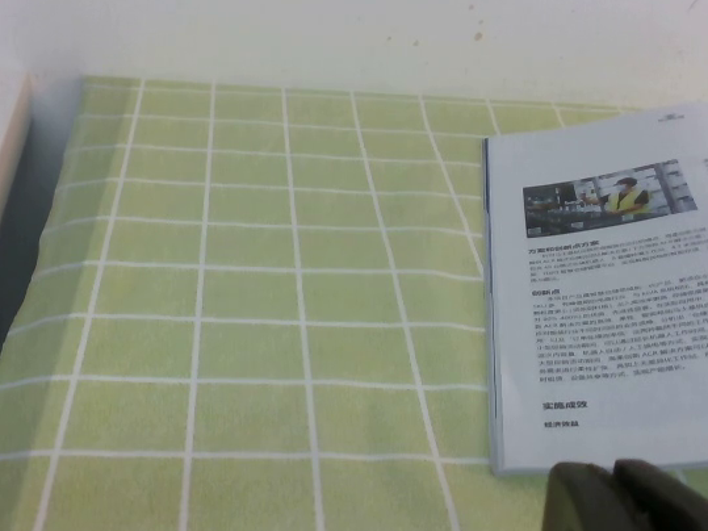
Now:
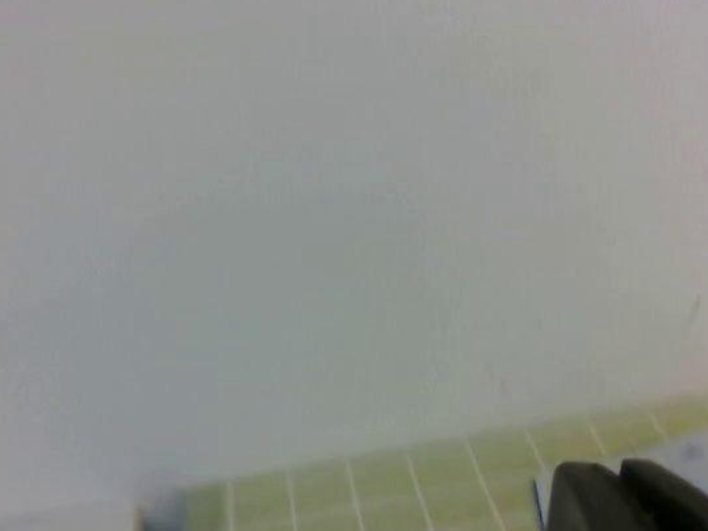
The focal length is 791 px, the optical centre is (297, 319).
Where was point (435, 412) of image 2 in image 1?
[393, 62]
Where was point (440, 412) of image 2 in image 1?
[399, 63]
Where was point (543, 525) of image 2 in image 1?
[486, 173]
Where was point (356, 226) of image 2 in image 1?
out of view
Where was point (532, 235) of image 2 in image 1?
out of view
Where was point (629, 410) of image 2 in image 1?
[597, 113]
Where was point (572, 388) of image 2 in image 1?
[544, 76]
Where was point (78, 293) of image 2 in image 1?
out of view
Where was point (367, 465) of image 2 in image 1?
[304, 100]
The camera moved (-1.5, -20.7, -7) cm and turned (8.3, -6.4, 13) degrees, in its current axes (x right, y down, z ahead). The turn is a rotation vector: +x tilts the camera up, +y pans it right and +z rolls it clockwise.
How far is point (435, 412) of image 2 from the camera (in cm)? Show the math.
Match in image 1: (393, 62)
Lens distortion: small
Corrected for the turn = (393, 62) rotated by (-8.3, 6.4, -13) degrees = (432, 156)
Disparity in y = 156 − 412 = -256 px
Pixels from centre = 156 − 319 = -163 px
Depth = (focal length × move down − pixels from centre × move ahead) ÷ disparity = (791 × (-20.7) − (-163) × (-7)) ÷ (-256) = (-16373.7 − 1141) ÷ (-256) = -17514.7 ÷ (-256) = 68.4 cm
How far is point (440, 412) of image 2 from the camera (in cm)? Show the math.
Match in image 1: (399, 63)
Lens distortion: small
Corrected for the turn = (399, 63) rotated by (-8.3, 6.4, -13) degrees = (438, 155)
Disparity in y = 155 − 412 = -257 px
Pixels from centre = 155 − 319 = -164 px
Depth = (focal length × move down − pixels from centre × move ahead) ÷ disparity = (791 × (-20.7) − (-164) × (-7)) ÷ (-257) = (-16373.7 − 1148) ÷ (-257) = -17521.7 ÷ (-257) = 68.2 cm
